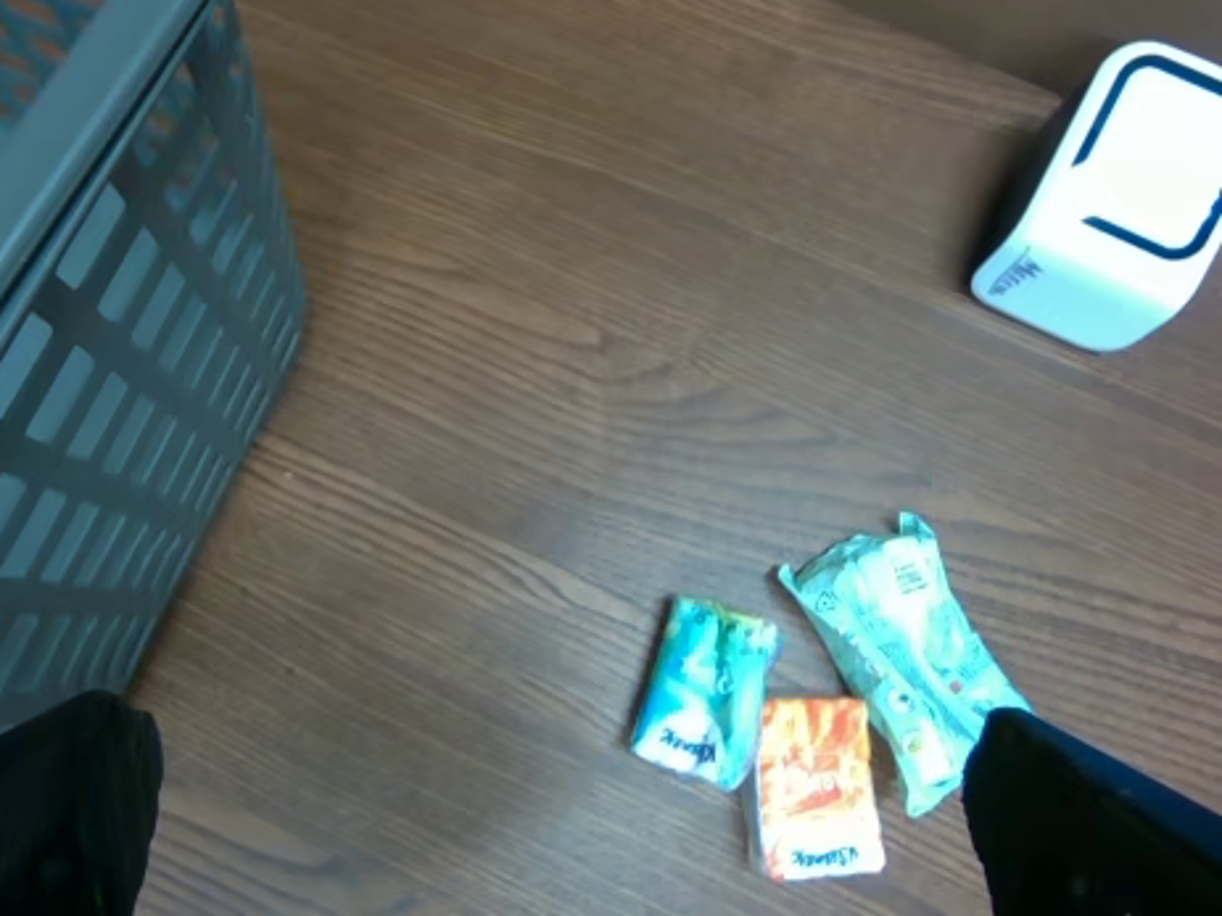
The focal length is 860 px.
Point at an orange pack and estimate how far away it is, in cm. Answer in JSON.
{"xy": [819, 819], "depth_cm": 37.4}
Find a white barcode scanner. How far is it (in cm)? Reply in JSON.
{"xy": [1159, 146], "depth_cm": 40.8}
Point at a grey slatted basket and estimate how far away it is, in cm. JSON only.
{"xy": [9, 294], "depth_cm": 16.2}
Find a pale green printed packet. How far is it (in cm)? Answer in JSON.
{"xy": [872, 589], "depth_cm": 40.5}
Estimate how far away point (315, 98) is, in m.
0.480
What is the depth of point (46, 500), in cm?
23.3
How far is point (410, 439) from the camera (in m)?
0.436
